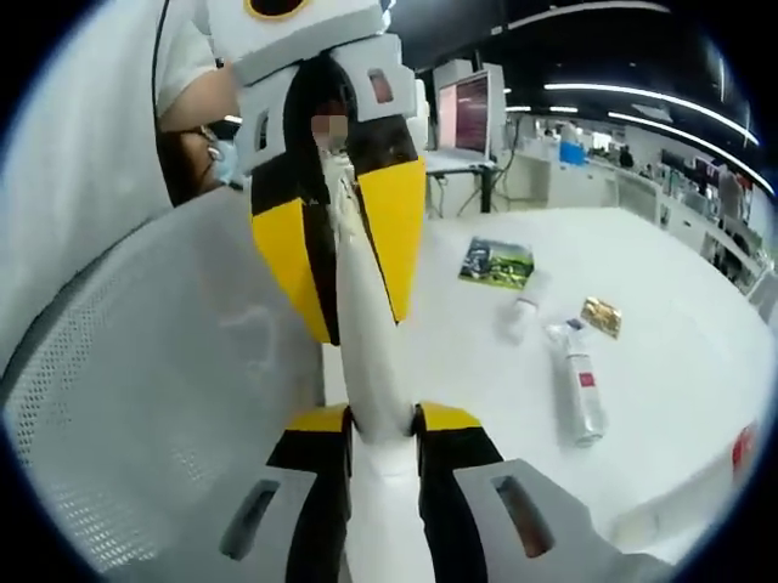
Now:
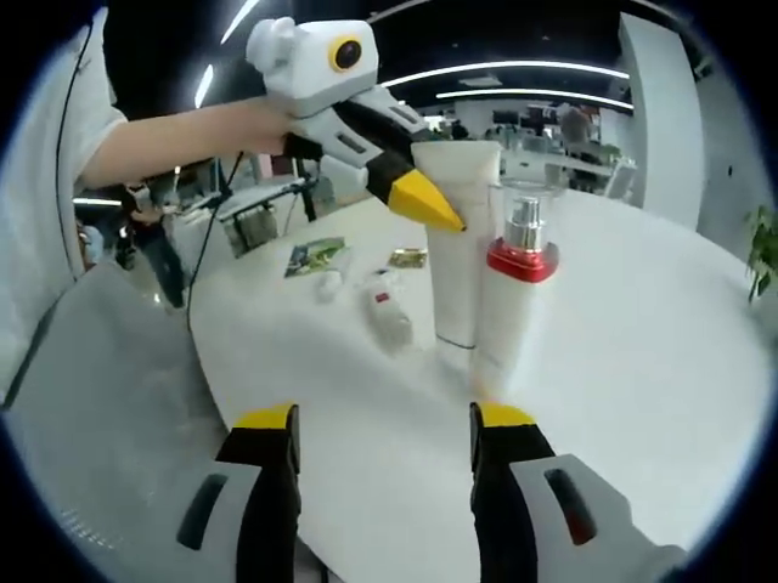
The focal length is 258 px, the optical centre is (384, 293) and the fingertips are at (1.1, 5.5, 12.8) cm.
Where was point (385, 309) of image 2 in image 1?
[588, 399]
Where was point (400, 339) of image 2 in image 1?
[589, 441]
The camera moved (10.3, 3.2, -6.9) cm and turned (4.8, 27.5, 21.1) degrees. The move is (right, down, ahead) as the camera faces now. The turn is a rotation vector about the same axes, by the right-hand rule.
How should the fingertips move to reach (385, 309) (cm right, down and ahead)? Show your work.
Match in image 1: (588, 399)
Lens distortion: too large to triangulate
Depth ≈ 27.2 cm
Right of the camera = (x - centre x) * depth / focal length = (385 - 384) * 27.2 / 258 = 0.1 cm
Down from the camera = (y - centre y) * depth / focal length = (309 - 293) * 27.2 / 258 = 1.7 cm
Offset = (right, down, depth) - fingertips = (0.1, 1.7, 27.2) - (1.1, 5.5, 12.8) = (-1.0, -3.8, 14.4) cm
If I closed now, would that point be between the fingertips? no
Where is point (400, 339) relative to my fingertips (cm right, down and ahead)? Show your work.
Match in image 1: (589, 441)
Lens distortion: too large to triangulate
Depth ≈ 26.3 cm
Right of the camera = (x - centre x) * depth / focal length = (400 - 384) * 26.3 / 258 = 1.6 cm
Down from the camera = (y - centre y) * depth / focal length = (339 - 293) * 26.3 / 258 = 4.7 cm
Offset = (right, down, depth) - fingertips = (1.6, 4.7, 26.3) - (1.1, 5.5, 12.8) = (0.5, -0.8, 13.5) cm
If I closed now, would that point be between the fingertips? no
